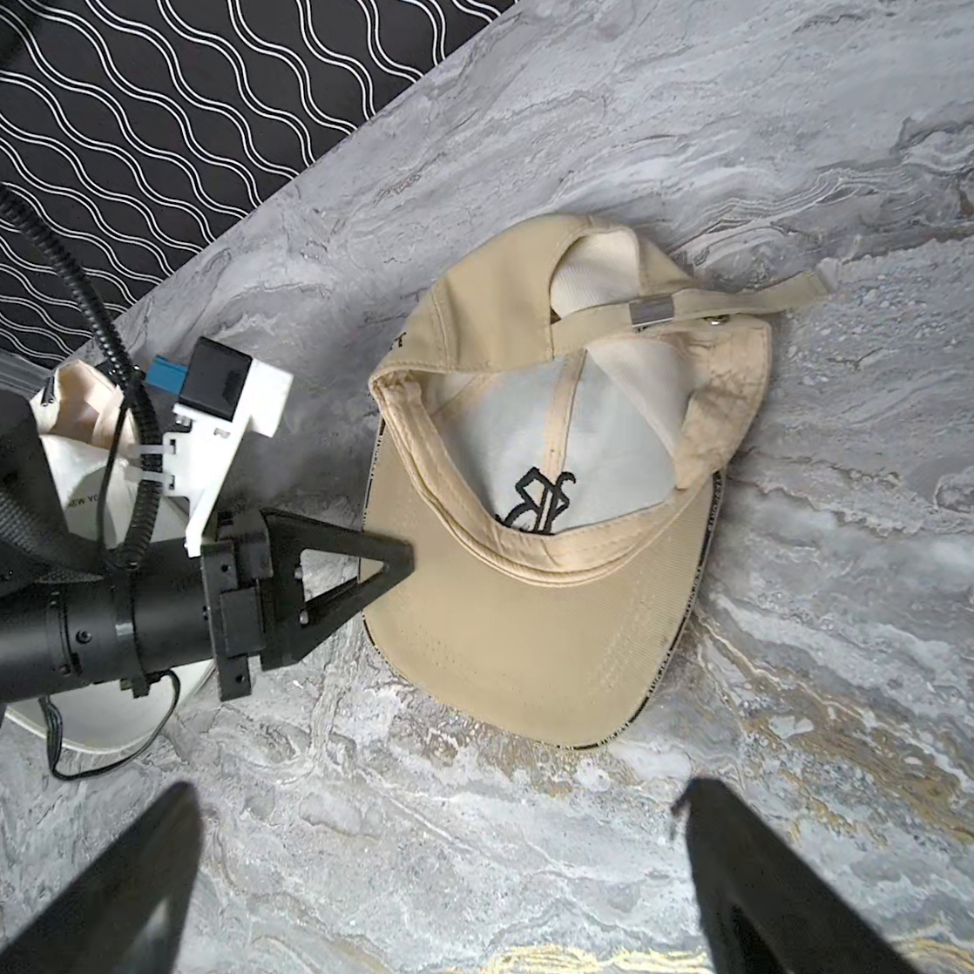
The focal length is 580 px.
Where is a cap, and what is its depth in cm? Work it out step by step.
Position in the image: (544, 622)
Endpoints: (442, 701), (640, 237)
Apparent size = sqrt((640 - 442)**2 + (701 - 237)**2) = 504 px
Real size ~ 26.3 cm
Depth = focal length * real size / apparent size = 580 * 26.3 / 504 = 30.3 cm
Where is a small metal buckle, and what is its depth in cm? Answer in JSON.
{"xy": [652, 312], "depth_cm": 29.4}
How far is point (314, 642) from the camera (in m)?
0.301
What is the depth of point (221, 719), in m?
0.452
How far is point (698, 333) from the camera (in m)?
0.295
